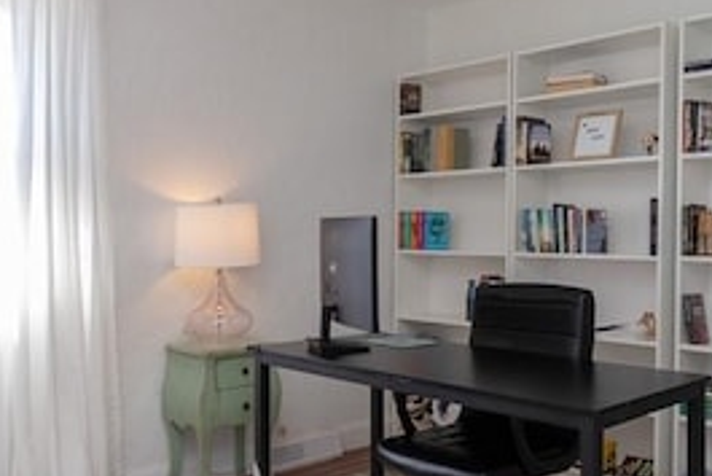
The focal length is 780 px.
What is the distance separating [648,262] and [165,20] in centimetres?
243

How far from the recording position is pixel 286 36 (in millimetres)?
4046

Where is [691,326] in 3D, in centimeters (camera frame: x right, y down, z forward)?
(141, 37, 310)

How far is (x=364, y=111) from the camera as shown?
173 inches

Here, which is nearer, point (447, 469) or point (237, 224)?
point (447, 469)

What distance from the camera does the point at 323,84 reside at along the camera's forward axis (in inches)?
166

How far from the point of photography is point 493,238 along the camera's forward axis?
14.0ft

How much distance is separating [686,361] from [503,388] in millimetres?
1572

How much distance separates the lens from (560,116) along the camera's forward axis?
3.94m

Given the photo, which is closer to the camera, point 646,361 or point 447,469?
point 447,469

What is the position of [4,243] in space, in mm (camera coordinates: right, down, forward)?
(-1263, 24, 3046)

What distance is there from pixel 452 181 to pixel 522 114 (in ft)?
2.17

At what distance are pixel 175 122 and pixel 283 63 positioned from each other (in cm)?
69

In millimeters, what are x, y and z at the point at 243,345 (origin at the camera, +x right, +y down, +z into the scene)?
(-474, 475, 3499)

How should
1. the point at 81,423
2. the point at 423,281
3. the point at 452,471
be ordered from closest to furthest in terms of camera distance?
the point at 452,471, the point at 81,423, the point at 423,281

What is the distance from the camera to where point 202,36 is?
148 inches

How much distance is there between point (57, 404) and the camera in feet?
10.2

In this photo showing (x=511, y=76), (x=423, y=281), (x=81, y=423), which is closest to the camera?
(x=81, y=423)

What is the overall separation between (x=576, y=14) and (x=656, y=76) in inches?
26.7

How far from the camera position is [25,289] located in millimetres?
3064

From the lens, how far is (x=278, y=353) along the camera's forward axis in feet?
9.05

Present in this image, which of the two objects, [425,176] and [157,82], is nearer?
[157,82]

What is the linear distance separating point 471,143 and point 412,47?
28.9 inches
